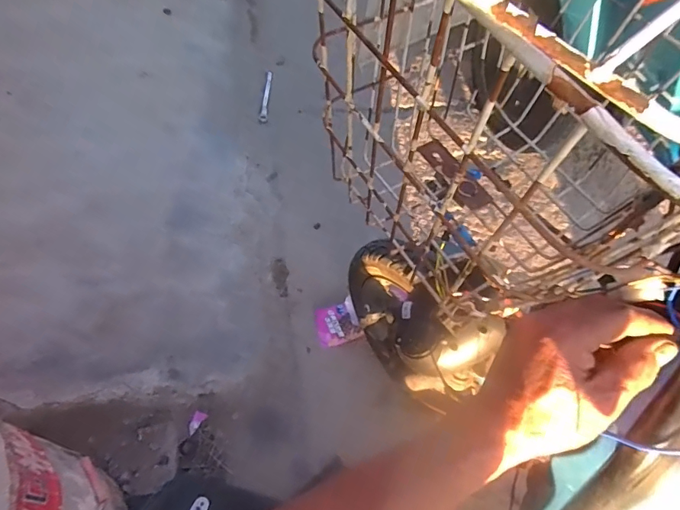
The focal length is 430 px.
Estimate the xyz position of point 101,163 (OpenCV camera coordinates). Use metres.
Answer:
(-0.567, -0.219, 1.024)

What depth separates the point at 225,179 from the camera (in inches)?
43.84

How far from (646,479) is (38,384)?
0.891 m

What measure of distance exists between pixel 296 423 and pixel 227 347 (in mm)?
206

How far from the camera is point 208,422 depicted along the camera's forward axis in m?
0.840

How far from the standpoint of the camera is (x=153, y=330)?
0.865 meters

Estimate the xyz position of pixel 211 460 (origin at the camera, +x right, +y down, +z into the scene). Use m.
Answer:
(-0.244, 0.388, 0.812)

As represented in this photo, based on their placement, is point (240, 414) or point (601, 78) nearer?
point (601, 78)

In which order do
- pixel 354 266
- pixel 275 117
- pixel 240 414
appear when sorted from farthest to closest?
pixel 275 117
pixel 240 414
pixel 354 266

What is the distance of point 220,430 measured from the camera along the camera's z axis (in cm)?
83.8

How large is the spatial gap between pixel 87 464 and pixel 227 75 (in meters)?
1.065

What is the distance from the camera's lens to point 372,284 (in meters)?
0.766

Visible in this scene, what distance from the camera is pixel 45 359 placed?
789mm

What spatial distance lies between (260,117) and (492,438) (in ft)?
3.817

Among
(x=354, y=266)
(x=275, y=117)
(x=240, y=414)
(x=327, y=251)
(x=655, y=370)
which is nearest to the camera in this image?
(x=655, y=370)

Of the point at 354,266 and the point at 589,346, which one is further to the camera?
the point at 354,266

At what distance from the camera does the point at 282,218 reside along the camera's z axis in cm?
108.7

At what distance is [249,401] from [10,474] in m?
0.431

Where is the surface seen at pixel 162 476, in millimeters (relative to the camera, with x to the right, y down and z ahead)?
(-319, 398, 772)

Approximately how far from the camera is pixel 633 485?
0.288 metres

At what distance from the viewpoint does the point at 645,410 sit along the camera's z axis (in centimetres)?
27.7

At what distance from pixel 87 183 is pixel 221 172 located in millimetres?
306

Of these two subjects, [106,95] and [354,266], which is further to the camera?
[106,95]
